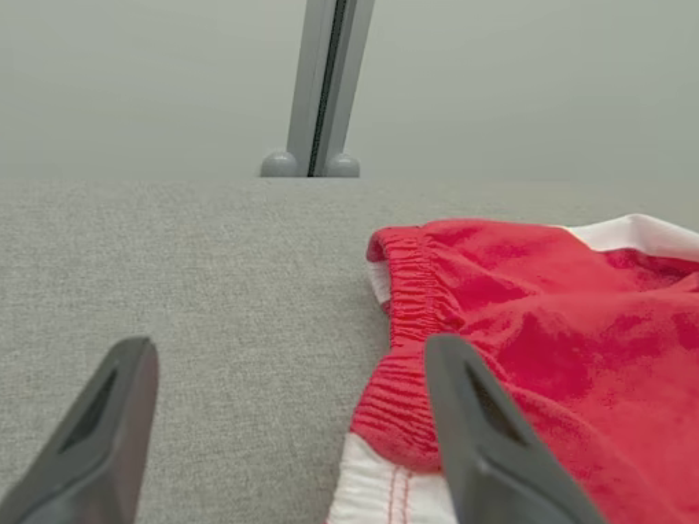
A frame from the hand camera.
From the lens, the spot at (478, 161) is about 82 cm away.
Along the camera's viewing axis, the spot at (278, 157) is 73 cm out.
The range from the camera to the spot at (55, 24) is 60 cm.
